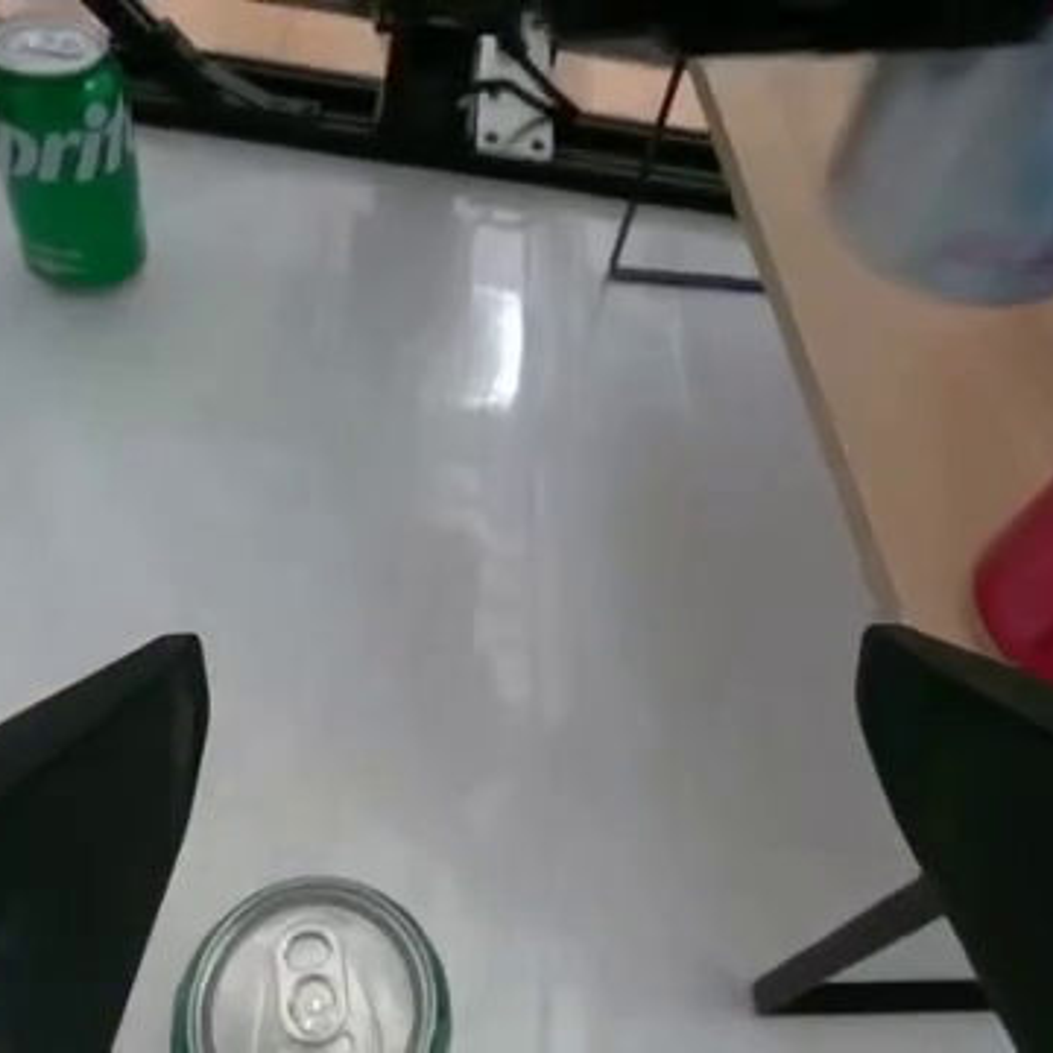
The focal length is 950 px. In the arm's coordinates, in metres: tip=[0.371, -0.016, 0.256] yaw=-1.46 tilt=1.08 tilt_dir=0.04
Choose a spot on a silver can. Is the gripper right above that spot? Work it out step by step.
Silver can: at (317, 969)
Spot straight below the gripper: (413, 1007)
Gap right in the picture ≈ -0.022 m
Gap up in the picture ≈ 0.007 m
Picture right, in the arm's axes = (cos(yaw), sin(yaw)) = (cos(-1.46), sin(-1.46)) = (0.111, -0.994)
Picture up, in the arm's axes = (-sin(yaw), cos(yaw)) = (0.994, 0.111)
Move = gap right × picture right + gap up × picture up = -0.022 × (0.111, -0.994) + 0.007 × (0.994, 0.111) = (0.005, 0.023) m
Goal = tip + move = (0.371, -0.016) + (0.005, 0.023) = (0.376, 0.007) m
Distance to move = √(0.005² + 0.023²) = 0.024 m
Lined up (within 0.02 m)? 0.024 ≥ 0.02, so no
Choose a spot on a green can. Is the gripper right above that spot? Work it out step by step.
Green can: at (51, 89)
Spot straight below the gripper: (413, 1007)
Gap right in the picture ≈ -0.175 m
Gap up in the picture ≈ 0.370 m
Picture right, in the arm's axes = (cos(yaw), sin(yaw)) = (cos(-1.46), sin(-1.46)) = (0.111, -0.994)
Picture up, in the arm's axes = (-sin(yaw), cos(yaw)) = (0.994, 0.111)
Move = gap right × picture right + gap up × picture up = -0.175 × (0.111, -0.994) + 0.370 × (0.994, 0.111) = (0.348, 0.215) m
Goal = tip + move = (0.371, -0.016) + (0.348, 0.215) = (0.719, 0.199) m
Distance to move = √(0.348² + 0.215²) = 0.409 m
Lined up (within 0.02 m)? 0.409 ≥ 0.02, so no
